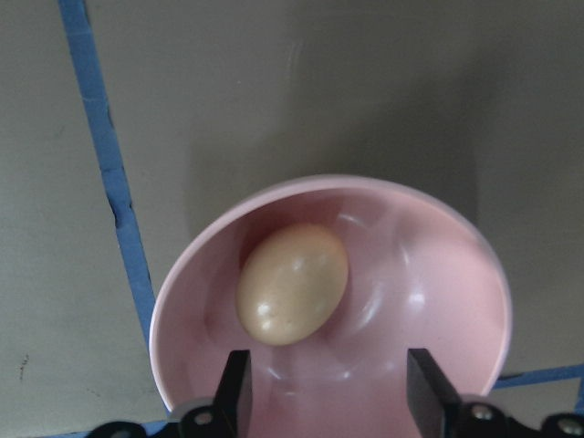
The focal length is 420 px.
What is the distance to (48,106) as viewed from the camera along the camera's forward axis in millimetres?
170

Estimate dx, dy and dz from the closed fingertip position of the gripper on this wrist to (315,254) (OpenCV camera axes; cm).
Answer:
(-0.4, -4.4, 1.2)

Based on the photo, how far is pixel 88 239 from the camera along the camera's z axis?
0.192 m

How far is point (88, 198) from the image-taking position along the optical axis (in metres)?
0.185

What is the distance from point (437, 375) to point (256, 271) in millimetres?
81

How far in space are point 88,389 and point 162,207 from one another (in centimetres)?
11.3

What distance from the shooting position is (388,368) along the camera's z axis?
202 mm

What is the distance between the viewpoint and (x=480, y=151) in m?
0.191

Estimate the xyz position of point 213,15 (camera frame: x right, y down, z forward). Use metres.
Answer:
(-0.032, -0.078, 0.163)

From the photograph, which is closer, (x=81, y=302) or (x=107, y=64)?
(x=107, y=64)

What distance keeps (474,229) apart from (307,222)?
6.7 centimetres

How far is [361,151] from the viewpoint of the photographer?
186mm

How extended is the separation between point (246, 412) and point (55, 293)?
0.386ft

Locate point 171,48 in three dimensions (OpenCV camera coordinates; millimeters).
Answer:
(-49, -67, 166)

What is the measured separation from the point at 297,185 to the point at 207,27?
79 mm

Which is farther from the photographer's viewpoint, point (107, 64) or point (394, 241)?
point (394, 241)

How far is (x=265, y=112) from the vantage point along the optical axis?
177 millimetres

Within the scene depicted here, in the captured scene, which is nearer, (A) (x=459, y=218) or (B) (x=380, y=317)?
(A) (x=459, y=218)

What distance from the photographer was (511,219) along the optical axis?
205 mm

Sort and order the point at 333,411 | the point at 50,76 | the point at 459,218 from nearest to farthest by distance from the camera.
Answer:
the point at 459,218 < the point at 50,76 < the point at 333,411

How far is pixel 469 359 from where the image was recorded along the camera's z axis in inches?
6.91

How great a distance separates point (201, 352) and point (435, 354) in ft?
0.338

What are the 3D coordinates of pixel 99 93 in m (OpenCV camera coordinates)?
(-0.079, -0.050, 0.170)

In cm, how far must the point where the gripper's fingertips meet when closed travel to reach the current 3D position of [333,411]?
5.0

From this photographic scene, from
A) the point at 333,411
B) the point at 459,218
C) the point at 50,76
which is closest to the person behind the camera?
the point at 459,218

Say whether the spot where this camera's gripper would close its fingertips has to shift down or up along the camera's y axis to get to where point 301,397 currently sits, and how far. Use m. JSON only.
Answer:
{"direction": "down", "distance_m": 0.027}

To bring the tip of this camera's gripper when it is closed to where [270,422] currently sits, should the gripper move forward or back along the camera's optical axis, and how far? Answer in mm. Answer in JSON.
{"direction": "forward", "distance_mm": 28}
